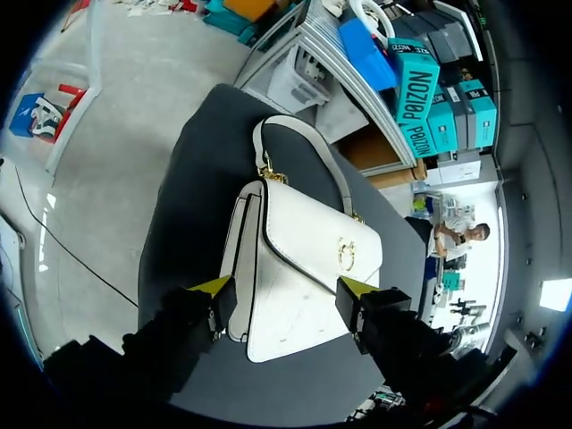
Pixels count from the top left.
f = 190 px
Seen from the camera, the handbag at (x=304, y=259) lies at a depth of 135 mm.
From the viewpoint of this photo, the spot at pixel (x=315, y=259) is 142 mm away.
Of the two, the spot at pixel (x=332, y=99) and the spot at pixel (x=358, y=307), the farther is the spot at pixel (x=332, y=99).
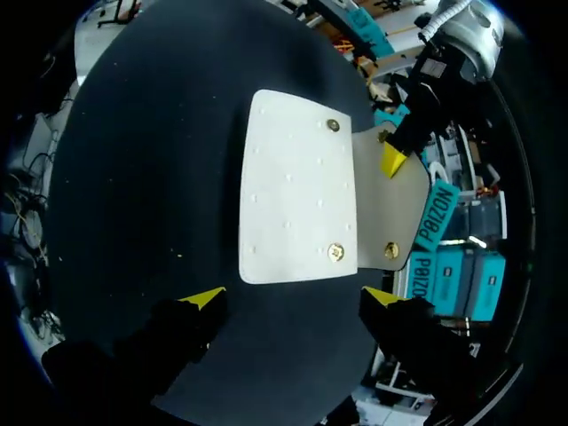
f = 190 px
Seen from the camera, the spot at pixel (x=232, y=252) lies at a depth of 202 mm.
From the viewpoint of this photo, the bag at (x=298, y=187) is 182 mm away.
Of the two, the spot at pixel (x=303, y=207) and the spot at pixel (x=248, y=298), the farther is the spot at pixel (x=248, y=298).
